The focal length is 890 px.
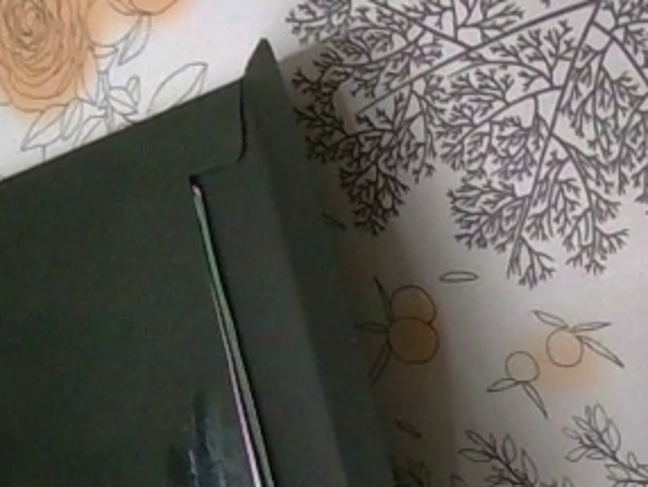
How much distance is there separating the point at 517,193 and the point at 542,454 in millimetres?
46

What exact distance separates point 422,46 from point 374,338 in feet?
0.18

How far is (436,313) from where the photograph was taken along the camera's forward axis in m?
0.16

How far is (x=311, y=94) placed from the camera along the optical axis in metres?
0.17

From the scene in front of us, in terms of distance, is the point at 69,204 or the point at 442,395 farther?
the point at 69,204

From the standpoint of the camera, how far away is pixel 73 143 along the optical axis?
216 mm

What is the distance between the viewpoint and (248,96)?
0.546ft

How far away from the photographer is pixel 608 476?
14.5 centimetres

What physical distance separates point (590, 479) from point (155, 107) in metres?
0.12

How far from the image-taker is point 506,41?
14.7cm

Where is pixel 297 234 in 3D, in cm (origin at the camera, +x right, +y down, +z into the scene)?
(-0.5, -0.2, 17.0)

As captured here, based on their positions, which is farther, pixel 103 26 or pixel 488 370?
pixel 103 26

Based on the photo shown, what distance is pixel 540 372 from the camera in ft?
0.49

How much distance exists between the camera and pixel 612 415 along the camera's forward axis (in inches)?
5.64

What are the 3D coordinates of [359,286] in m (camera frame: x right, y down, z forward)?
(0.007, 0.008, 0.171)

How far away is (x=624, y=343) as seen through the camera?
0.460 feet

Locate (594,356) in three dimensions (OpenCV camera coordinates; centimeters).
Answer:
(4.5, 1.9, 14.4)

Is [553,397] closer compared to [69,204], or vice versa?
[553,397]

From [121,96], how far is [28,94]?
3.2cm

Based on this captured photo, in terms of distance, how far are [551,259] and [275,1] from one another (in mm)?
74

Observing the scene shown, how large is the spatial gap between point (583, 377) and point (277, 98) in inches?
2.97
